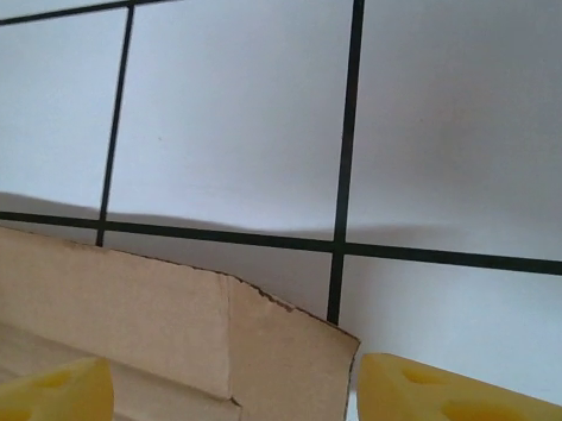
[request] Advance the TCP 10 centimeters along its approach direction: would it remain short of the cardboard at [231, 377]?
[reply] no
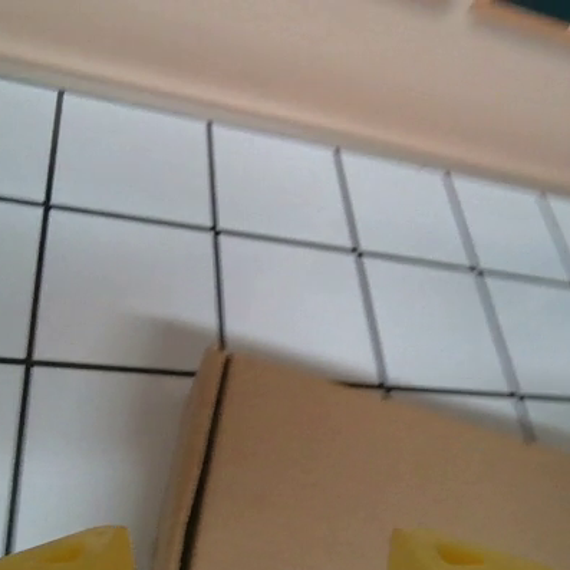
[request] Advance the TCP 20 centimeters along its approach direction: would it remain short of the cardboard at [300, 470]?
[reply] no
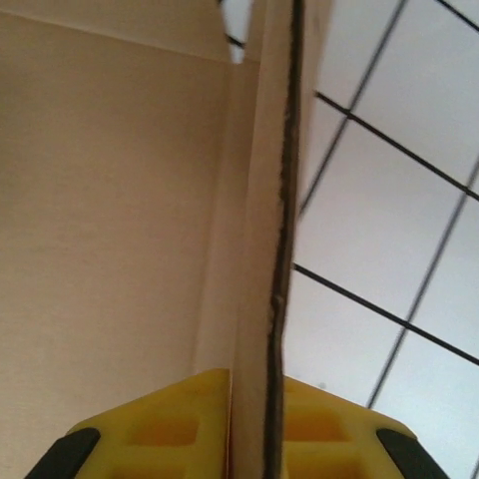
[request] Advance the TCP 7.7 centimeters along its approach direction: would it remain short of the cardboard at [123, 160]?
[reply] yes
